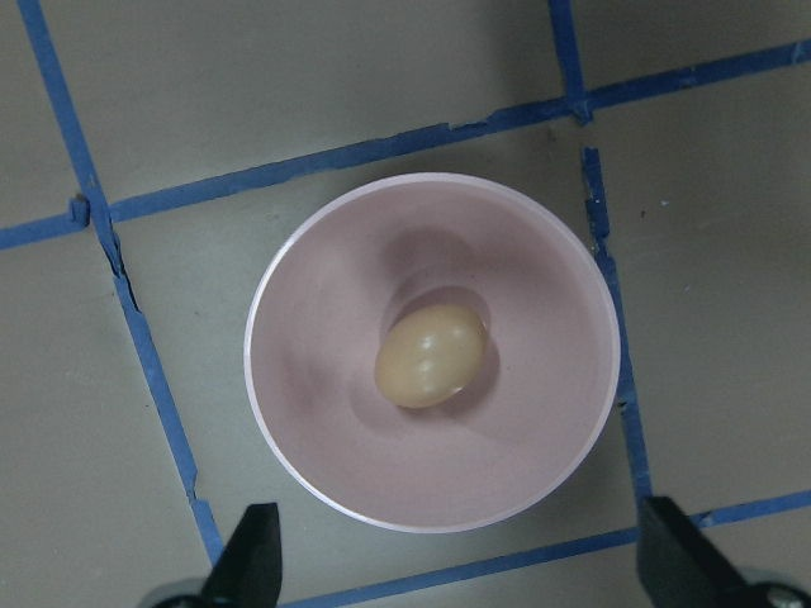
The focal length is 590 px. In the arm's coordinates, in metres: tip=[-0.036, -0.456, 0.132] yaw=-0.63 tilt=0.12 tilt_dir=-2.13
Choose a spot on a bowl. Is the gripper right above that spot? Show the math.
Bowl: at (403, 243)
Spot straight below the gripper: (435, 389)
Offset right in the picture ~ -0.013 m
Offset up in the picture ~ 0.061 m
Picture right, in the arm's axes = (cos(yaw), sin(yaw)) = (cos(-0.63), sin(-0.63)) = (0.808, -0.589)
Picture up, in the arm's axes = (-sin(yaw), cos(yaw)) = (0.589, 0.808)
Move = offset right * picture right + offset up * picture up = -0.013 * (0.808, -0.589) + 0.061 * (0.589, 0.808) = (0.025, 0.057) m
New position = tip + move = (-0.036, -0.456) + (0.025, 0.057) = (-0.011, -0.399) m
Length of the move = sqrt(0.025**2 + 0.057**2) = 0.062 m
Lined up (within 0.02 m)? 0.062 >= 0.02, so no
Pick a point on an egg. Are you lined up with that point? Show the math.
Egg: at (432, 354)
Spot straight below the gripper: (435, 389)
Offset right in the picture ~ -0.001 m
Offset up in the picture ~ 0.015 m
Picture right, in the arm's axes = (cos(yaw), sin(yaw)) = (cos(-0.63), sin(-0.63)) = (0.808, -0.589)
Picture up, in the arm's axes = (-sin(yaw), cos(yaw)) = (0.589, 0.808)
Move = offset right * picture right + offset up * picture up = -0.001 * (0.808, -0.589) + 0.015 * (0.589, 0.808) = (0.008, 0.013) m
New position = tip + move = (-0.036, -0.456) + (0.008, 0.013) = (-0.028, -0.443) m
Length of the move = sqrt(0.008**2 + 0.013**2) = 0.015 m
Lined up (within 0.02 m)? 0.015 < 0.02, so yes
